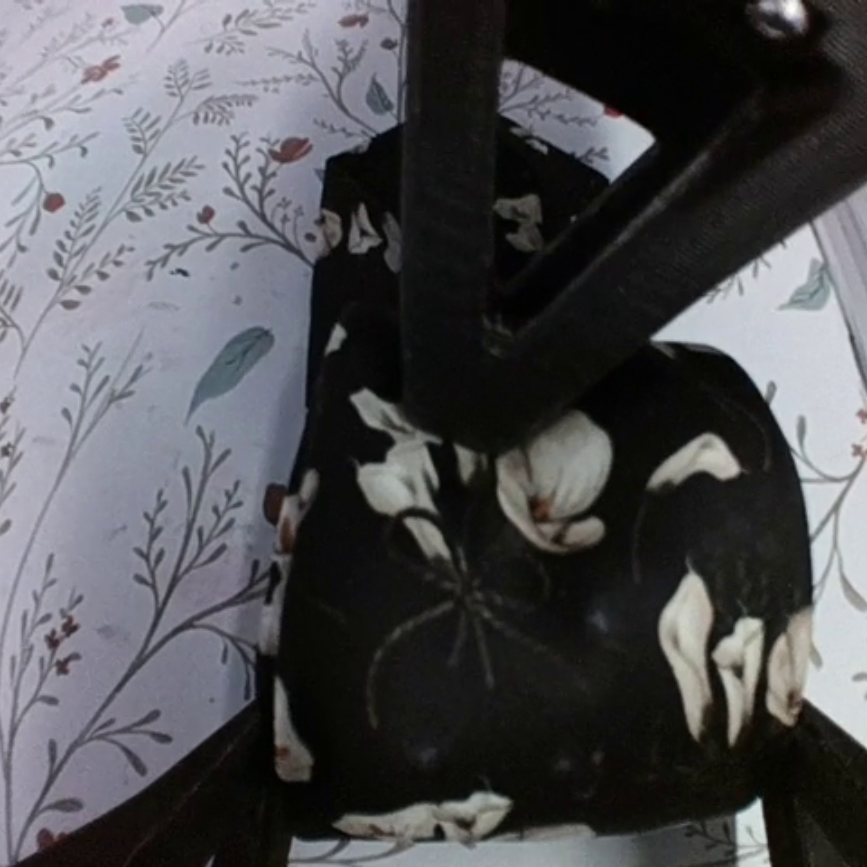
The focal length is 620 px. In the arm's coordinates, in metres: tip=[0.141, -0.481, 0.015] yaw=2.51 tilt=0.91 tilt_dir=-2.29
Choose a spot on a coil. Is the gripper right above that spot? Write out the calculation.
Coil: at (533, 615)
Going straight down, the gripper lands at: (529, 736)
Offset right in the image: about -0.002 m
Offset up in the image: about 0.017 m
Image right, in the arm's axes = (cos(yaw), sin(yaw)) = (cos(2.51), sin(2.51)) = (-0.807, 0.590)
Image up, in the arm's axes = (-sin(yaw), cos(yaw)) = (-0.590, -0.807)
Move = offset right * image right + offset up * image up = -0.002 * (-0.807, 0.590) + 0.017 * (-0.590, -0.807) = (-0.008, -0.015) m
New position = tip + move = (0.141, -0.481) + (-0.008, -0.015) = (0.133, -0.496) m
Length of the move = sqrt((-0.008)^2 + (-0.015)^2) = 0.017 m
Lined up (within 0.02 m)? 0.017 < 0.02, so yes
